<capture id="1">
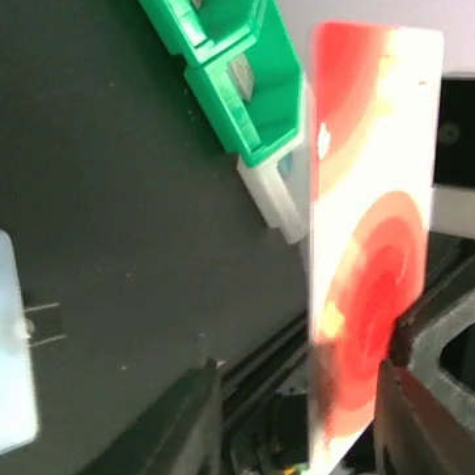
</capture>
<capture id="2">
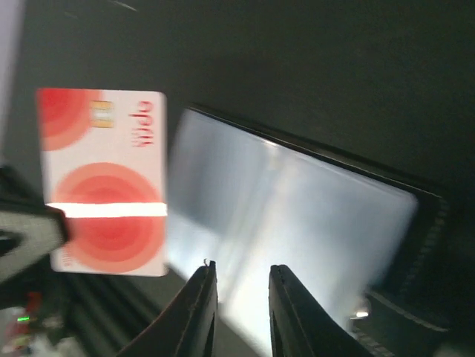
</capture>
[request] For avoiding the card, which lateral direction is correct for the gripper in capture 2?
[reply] Right.
